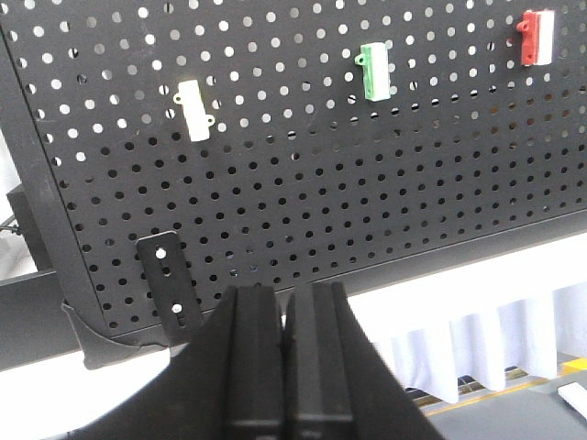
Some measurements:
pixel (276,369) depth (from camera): 3.2 inches
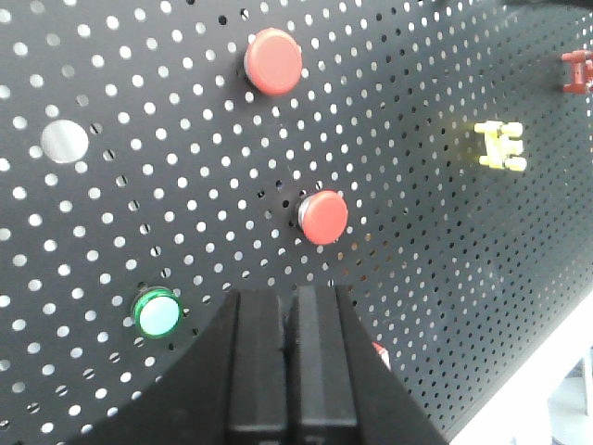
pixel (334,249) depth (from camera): 14.0 inches
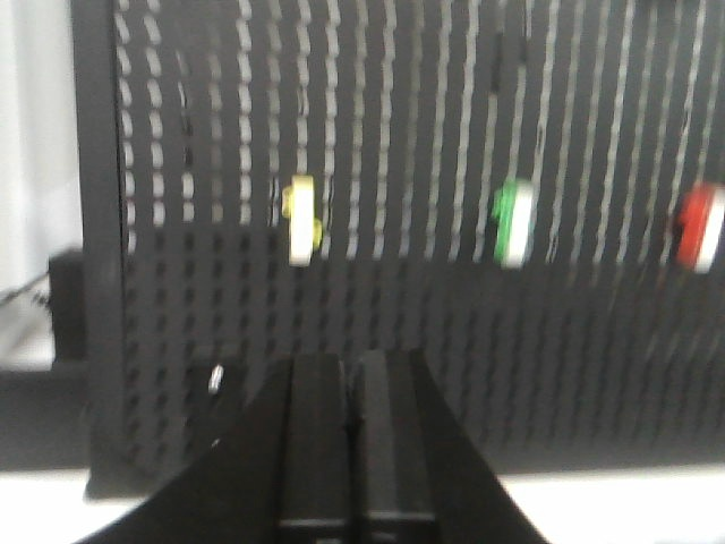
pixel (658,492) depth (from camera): 15.4 inches
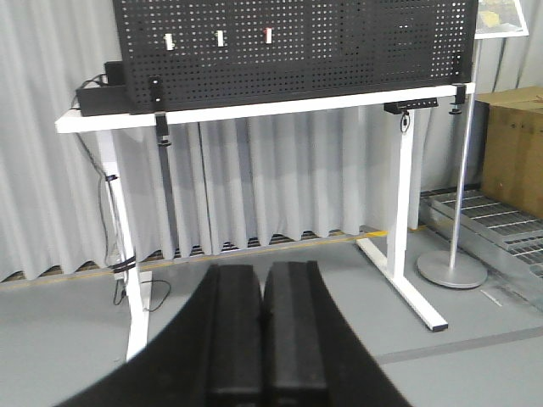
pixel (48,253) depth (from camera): 76.4 inches
